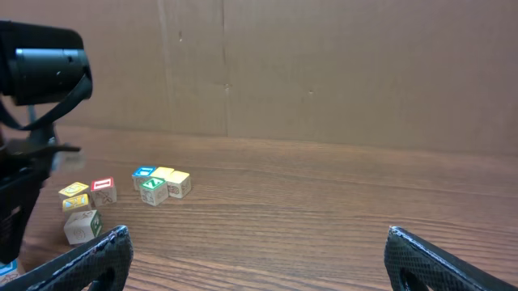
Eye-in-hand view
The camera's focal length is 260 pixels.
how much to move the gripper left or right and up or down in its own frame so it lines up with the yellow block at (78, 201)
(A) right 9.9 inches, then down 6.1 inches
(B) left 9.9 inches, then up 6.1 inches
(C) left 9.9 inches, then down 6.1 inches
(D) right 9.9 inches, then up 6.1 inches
C
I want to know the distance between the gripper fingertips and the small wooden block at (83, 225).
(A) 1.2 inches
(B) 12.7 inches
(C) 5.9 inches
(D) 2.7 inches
B
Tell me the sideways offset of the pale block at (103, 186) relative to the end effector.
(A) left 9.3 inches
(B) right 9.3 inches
A
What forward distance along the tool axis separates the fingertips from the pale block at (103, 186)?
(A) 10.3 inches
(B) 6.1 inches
A
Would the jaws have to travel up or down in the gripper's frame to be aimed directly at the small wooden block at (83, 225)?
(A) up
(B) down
B
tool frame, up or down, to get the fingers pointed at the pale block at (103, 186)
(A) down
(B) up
A
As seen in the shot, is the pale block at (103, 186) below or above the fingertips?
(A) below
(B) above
B
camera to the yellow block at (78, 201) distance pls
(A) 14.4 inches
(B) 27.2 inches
A
